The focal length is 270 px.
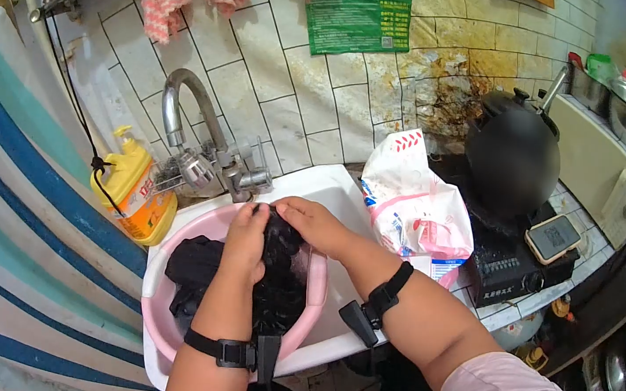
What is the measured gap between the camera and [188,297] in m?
0.450

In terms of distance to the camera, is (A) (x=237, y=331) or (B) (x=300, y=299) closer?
(A) (x=237, y=331)

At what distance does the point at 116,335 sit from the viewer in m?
0.350

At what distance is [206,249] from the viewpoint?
0.468m

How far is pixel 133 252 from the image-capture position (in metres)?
0.488

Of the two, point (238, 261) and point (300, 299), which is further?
point (300, 299)

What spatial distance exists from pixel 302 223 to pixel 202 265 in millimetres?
215

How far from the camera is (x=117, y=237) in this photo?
44.1 centimetres

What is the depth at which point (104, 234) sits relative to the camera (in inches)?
15.95

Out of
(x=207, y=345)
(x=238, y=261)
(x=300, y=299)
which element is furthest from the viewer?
(x=300, y=299)

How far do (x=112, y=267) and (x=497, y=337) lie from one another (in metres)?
1.040

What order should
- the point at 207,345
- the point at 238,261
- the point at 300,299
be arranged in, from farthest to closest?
the point at 300,299
the point at 238,261
the point at 207,345

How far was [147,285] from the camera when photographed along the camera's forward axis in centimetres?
42.7

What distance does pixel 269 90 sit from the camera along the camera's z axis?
49.6 cm

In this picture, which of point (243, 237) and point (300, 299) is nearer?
point (243, 237)

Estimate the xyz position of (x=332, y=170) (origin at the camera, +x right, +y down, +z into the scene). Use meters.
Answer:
(0.048, -0.061, 0.648)

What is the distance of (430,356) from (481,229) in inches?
11.08

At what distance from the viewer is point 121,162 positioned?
44.1 cm

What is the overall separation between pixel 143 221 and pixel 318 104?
43.0cm

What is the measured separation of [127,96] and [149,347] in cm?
48.7

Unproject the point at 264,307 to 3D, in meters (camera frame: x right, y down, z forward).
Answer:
(-0.083, 0.190, 0.428)

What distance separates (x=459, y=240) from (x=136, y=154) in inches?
24.82

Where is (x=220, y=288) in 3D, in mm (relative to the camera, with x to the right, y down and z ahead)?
(-118, 117, 317)
